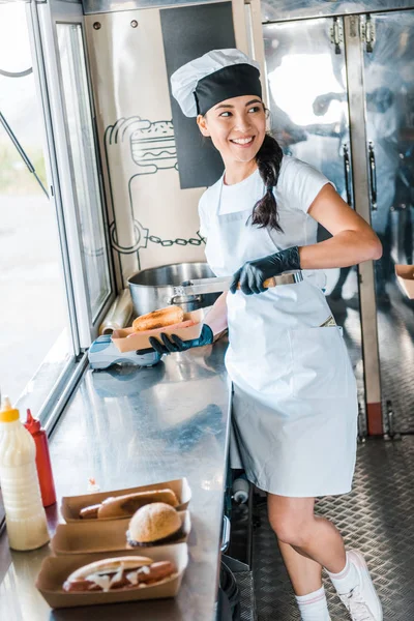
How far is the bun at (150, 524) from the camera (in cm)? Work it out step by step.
Edges: (128, 524), (181, 524)
Physical size ≈ 10.1 cm
Apparent size = 181 - 128 = 53 px
Focal length ≈ 810 px
Depth = focal length · physical size / apparent size = 810 · 10.1 / 53 = 154.4 cm
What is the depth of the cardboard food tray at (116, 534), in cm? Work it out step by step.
Edges: (52, 541), (190, 527)
Physical size ≈ 27.1 cm
Apparent size = √((190 - 52)² + (541 - 527)²) = 139 px
Depth = focal length · physical size / apparent size = 810 · 27.1 / 139 = 157.9 cm
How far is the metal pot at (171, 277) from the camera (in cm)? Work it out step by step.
Edges: (133, 307), (222, 292)
Physical size ≈ 34.5 cm
Apparent size = √((222 - 133)² + (307 - 292)²) = 90 px
Depth = focal length · physical size / apparent size = 810 · 34.5 / 90 = 310.5 cm
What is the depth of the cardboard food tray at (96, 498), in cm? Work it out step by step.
Edges: (61, 513), (191, 492)
Physical size ≈ 27.6 cm
Apparent size = √((191 - 61)² + (513 - 492)²) = 132 px
Depth = focal length · physical size / apparent size = 810 · 27.6 / 132 = 169.4 cm
